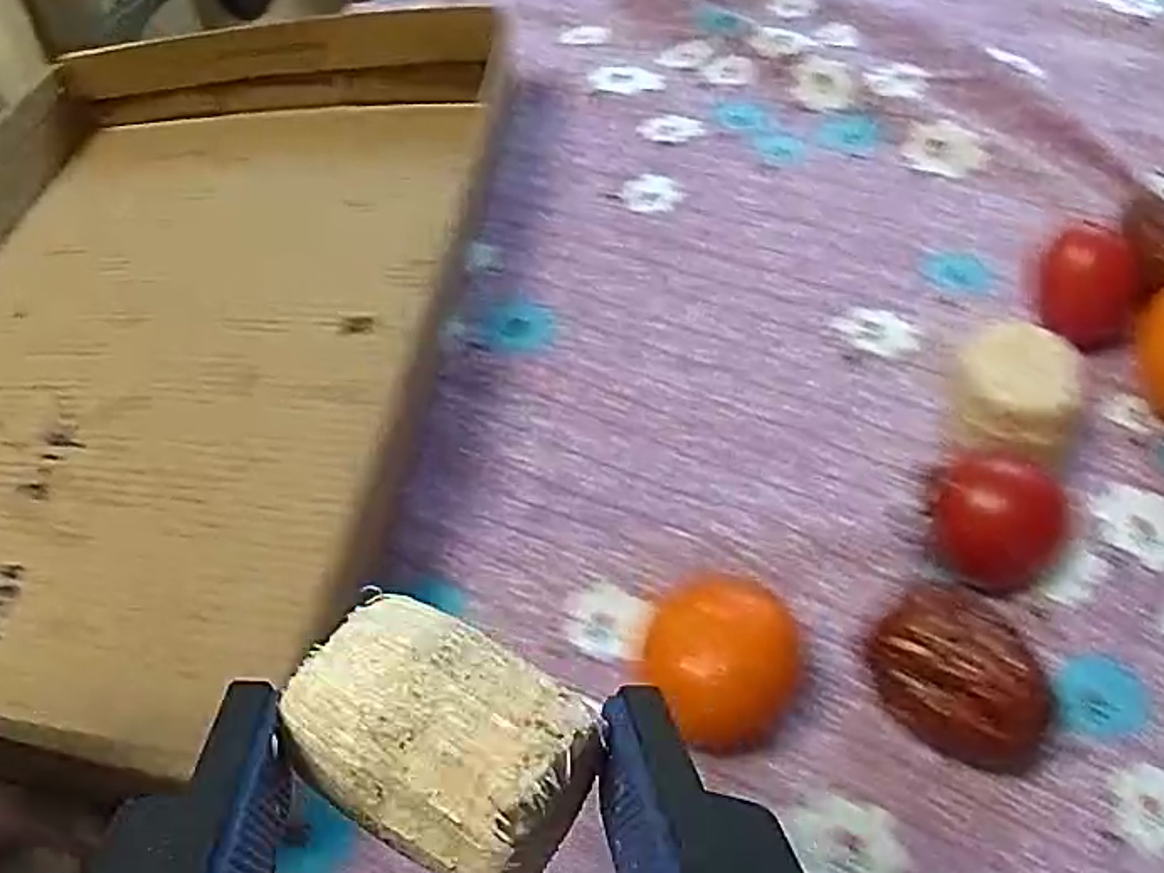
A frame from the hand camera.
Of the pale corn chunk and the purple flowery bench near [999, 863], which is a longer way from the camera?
The purple flowery bench, by depth.
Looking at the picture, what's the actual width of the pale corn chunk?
0.035 metres wide.
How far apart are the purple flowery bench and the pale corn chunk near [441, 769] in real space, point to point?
Around 0.127 metres, point to point.
